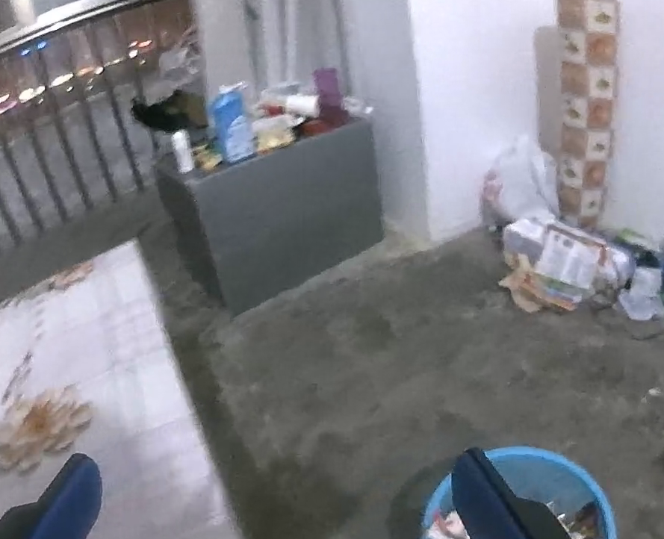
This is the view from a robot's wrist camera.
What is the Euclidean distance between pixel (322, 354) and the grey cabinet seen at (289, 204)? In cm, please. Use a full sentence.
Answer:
Between pixel (322, 354) and the grey cabinet seen at (289, 204), the distance is 39.1 centimeters.
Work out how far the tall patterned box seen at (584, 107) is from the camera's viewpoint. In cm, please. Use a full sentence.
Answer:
The z-distance from the camera to the tall patterned box seen at (584, 107) is 112.7 centimeters.
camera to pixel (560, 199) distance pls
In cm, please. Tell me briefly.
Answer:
In camera coordinates, pixel (560, 199) has a depth of 136.1 centimeters.
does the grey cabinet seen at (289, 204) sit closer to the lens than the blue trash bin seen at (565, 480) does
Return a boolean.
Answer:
false
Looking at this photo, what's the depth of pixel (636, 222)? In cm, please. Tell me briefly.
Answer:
The photo places pixel (636, 222) at a depth of 126.1 centimeters.
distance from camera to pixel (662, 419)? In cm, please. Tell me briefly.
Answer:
Pixel (662, 419) has a depth from the camera of 76.9 centimeters.
